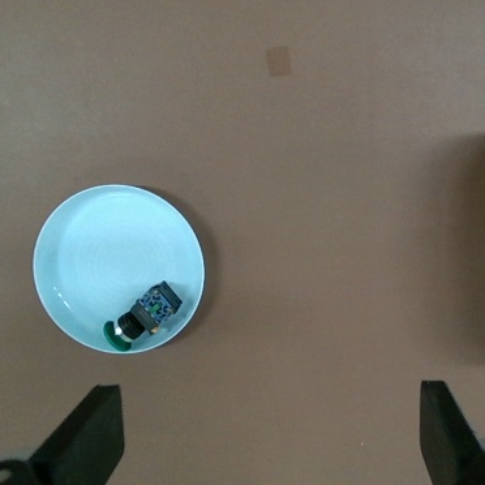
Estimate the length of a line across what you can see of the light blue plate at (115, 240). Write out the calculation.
True size ≈ 18.5 cm
Opposite edges: (34, 269), (204, 269)
Size in pixels = 204 − 34 = 170 px
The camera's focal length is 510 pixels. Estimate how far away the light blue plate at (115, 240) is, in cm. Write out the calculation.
Distance = focal length × true size / size in pixels = 510 × 18.5 / 170 = 55.5 cm
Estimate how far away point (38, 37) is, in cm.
53.1
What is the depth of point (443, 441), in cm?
12.1
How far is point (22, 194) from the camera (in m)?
0.551
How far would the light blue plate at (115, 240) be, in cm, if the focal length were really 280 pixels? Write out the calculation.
Distance = focal length × true size / size in pixels = 280 × 18.5 / 170 = 30.5 cm
